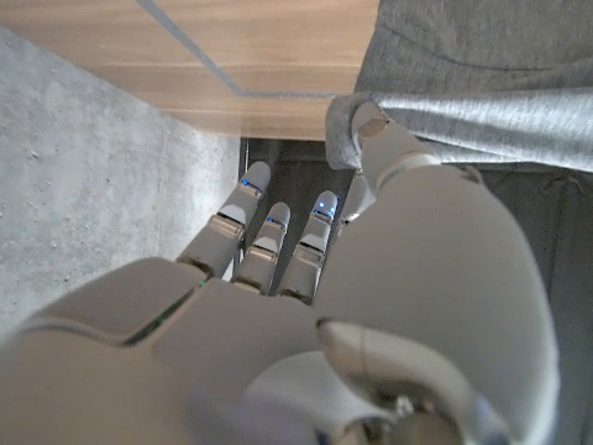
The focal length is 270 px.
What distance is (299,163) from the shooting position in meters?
0.71

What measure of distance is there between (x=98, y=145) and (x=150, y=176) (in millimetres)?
117

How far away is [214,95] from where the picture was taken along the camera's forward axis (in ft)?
1.61

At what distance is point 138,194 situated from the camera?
0.57 m

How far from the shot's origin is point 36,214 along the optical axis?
41.2 centimetres

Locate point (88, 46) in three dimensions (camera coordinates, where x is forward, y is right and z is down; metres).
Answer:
(0.379, -0.267, -0.210)

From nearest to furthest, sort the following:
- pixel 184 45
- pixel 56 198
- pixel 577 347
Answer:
pixel 184 45
pixel 56 198
pixel 577 347

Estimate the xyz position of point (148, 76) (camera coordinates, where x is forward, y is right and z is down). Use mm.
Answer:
(441, -224, -206)

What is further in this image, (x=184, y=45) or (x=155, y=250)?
(x=155, y=250)

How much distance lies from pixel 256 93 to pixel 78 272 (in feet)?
1.33

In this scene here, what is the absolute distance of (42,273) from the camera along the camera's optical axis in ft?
1.43

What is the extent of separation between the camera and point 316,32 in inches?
11.56

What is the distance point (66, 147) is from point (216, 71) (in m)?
0.25

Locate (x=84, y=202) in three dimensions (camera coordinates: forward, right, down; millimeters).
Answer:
(474, -344, -30)

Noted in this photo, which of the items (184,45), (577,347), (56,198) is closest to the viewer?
(184,45)

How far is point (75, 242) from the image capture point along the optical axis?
0.47m

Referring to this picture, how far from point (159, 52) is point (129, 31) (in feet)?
0.13

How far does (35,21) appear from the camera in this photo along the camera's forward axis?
13.32 inches

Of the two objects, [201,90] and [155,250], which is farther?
[155,250]

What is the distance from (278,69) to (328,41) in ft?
0.30

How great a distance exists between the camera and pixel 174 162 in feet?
2.14

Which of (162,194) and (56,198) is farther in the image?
(162,194)

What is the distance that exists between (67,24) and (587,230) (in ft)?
3.06
